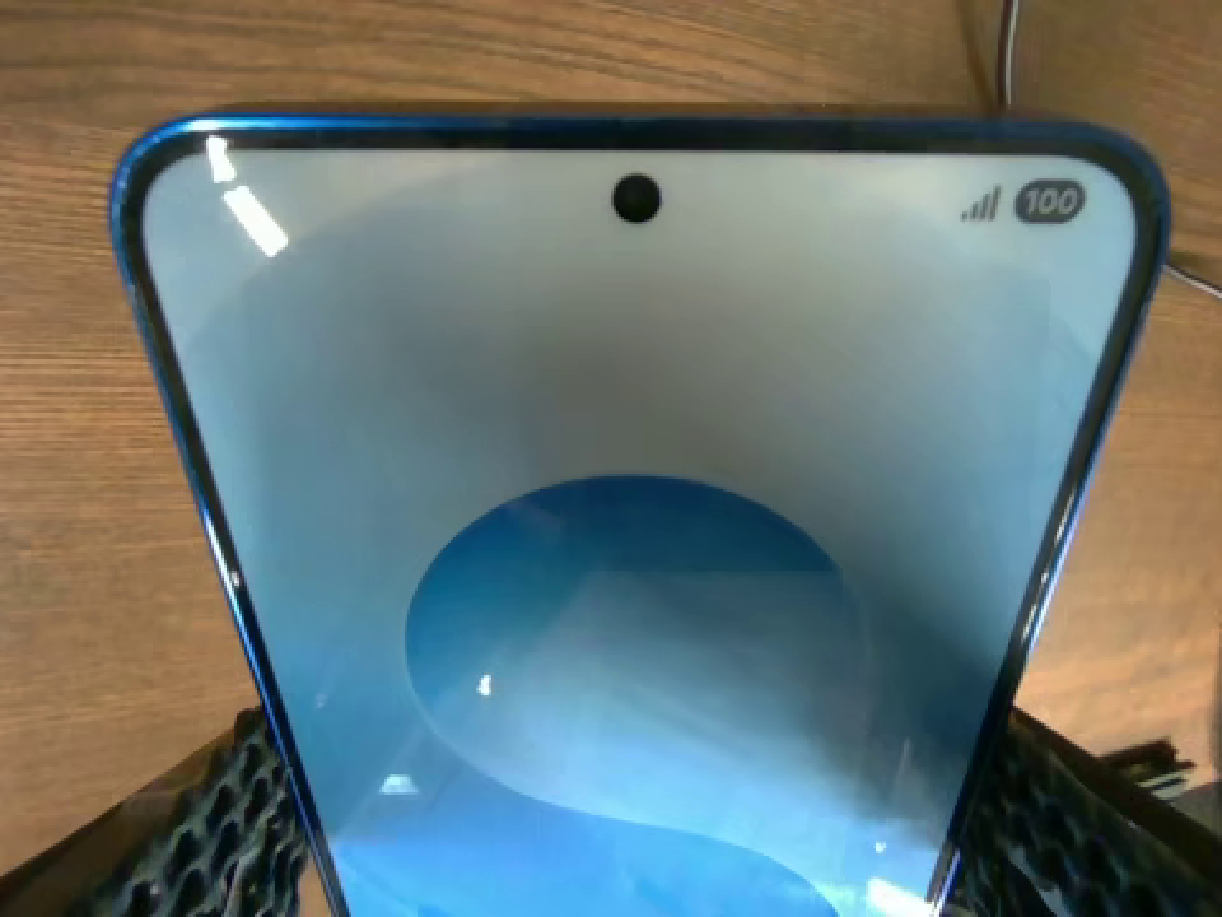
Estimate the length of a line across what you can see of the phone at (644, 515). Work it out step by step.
True size ≈ 7.7 cm
Endpoints: (202, 515), (1075, 515)
Size in the image = 1075 - 202 = 873 px
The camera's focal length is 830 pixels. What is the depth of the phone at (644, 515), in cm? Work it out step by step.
Depth = focal length × true size / size in the image = 830 × 7.7 / 873 = 7.3 cm
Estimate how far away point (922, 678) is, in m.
0.08
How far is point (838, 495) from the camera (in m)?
0.07
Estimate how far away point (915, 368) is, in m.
0.07
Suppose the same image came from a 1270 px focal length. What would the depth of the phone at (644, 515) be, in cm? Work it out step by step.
Depth = focal length × true size / size in the image = 1270 × 7.7 / 873 = 11.2 cm
